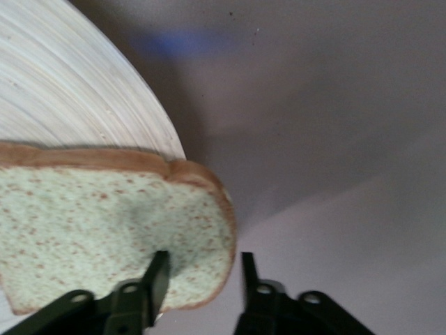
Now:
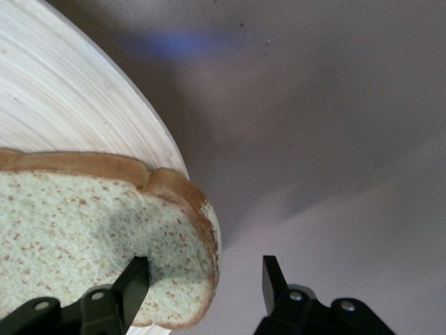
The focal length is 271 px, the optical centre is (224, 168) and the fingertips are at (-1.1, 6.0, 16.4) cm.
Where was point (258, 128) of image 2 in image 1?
[253, 122]
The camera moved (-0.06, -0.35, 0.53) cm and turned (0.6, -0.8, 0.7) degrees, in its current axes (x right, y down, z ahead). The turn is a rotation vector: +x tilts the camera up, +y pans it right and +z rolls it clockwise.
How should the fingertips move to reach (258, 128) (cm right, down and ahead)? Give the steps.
Match in image 1: (253, 122)
Lens distortion: small
Without the rotation = (253, 122) rotated by (-0.6, 0.8, -0.7) degrees = (256, 124)
Shift in y = 124 − 128 = -4 px, too small to triangulate
Depth ≈ 16.3 cm
Right of the camera = (x − centre x) × depth / focal length = (258 − 224) × 16.3 / 271 = 2.0 cm
Down from the camera = (y − centre y) × depth / focal length = (128 − 168) × 16.3 / 271 = -2.4 cm
From the fingertips = (right, down, depth) − fingertips = (2.0, -2.4, 16.3) − (-1.1, 6.0, 16.4) = (3.1, -8.4, -0.1) cm
Would the fingertips close on that exact spot? no
